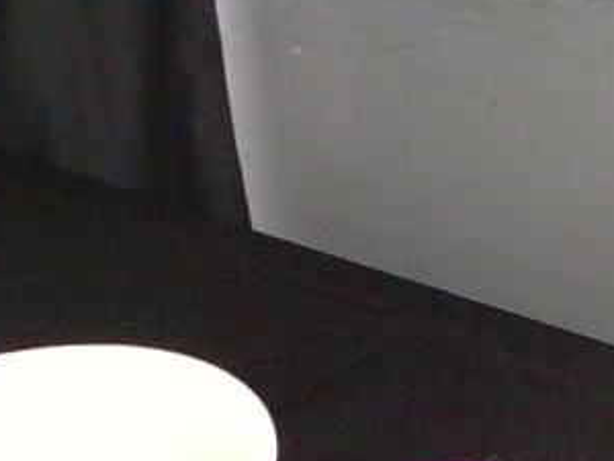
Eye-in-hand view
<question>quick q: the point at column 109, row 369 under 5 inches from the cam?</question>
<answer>No</answer>
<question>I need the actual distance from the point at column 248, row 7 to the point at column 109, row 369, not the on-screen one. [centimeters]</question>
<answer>73.4 centimeters</answer>
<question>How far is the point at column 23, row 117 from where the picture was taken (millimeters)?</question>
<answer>895 millimeters</answer>
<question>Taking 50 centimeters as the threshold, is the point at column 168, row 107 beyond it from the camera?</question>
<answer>Yes</answer>
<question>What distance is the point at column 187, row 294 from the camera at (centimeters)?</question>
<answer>49.0 centimeters</answer>
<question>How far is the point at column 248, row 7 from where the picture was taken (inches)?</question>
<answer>37.1 inches</answer>
